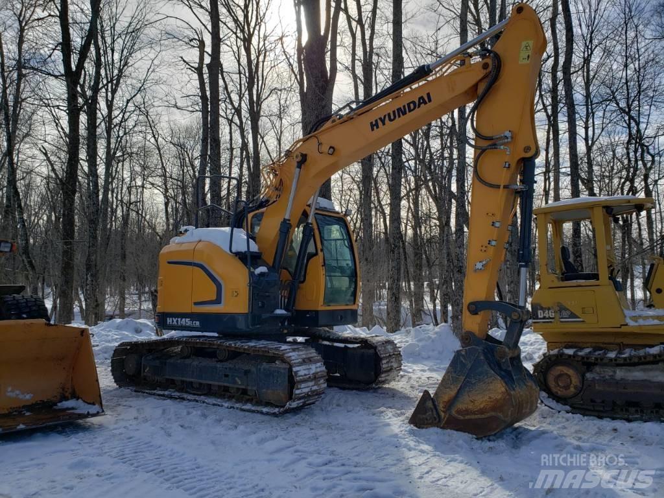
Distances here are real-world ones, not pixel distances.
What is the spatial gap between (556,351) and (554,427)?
4.00 feet

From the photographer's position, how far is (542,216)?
7059 mm

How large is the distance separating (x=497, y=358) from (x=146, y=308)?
3530cm

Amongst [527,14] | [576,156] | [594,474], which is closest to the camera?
[594,474]

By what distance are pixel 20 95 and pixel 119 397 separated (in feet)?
52.8

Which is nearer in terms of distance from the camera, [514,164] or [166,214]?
[514,164]

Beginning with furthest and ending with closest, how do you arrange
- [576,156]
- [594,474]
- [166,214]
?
[166,214], [576,156], [594,474]

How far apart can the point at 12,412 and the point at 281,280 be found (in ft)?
10.8

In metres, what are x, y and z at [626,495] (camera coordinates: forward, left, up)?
(3.59, -2.03, -1.70)

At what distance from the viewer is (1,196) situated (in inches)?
880

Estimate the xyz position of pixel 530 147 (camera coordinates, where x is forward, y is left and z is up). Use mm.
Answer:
(5125, -1947, 997)

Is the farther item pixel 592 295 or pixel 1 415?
pixel 592 295

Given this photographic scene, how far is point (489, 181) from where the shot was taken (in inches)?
208

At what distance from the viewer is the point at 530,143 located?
513 cm

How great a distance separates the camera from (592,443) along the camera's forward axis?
491 centimetres

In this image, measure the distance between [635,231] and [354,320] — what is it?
27794 millimetres

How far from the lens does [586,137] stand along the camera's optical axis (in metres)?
21.3

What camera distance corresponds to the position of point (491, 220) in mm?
5211

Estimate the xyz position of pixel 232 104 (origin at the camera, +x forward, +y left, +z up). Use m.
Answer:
(20.98, 4.01, 5.81)

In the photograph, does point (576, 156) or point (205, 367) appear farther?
point (576, 156)

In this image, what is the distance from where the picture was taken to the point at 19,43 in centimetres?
1695

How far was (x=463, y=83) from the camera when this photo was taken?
5.44m

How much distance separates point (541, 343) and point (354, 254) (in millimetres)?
4923
